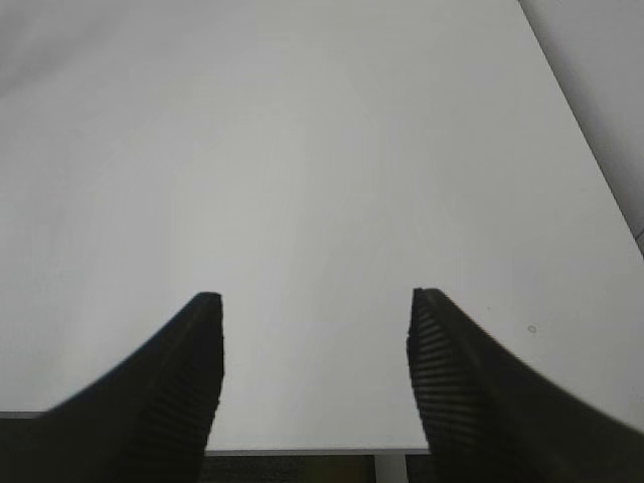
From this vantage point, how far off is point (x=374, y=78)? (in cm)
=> The camera is 46.2 cm from point (x=374, y=78).
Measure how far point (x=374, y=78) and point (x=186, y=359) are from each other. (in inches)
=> 16.2 in
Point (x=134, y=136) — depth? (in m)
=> It's 0.422 m away.
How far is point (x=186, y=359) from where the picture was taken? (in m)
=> I'd say 0.090 m.
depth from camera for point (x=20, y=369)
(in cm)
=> The depth is 31.1 cm.
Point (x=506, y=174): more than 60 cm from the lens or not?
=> No.
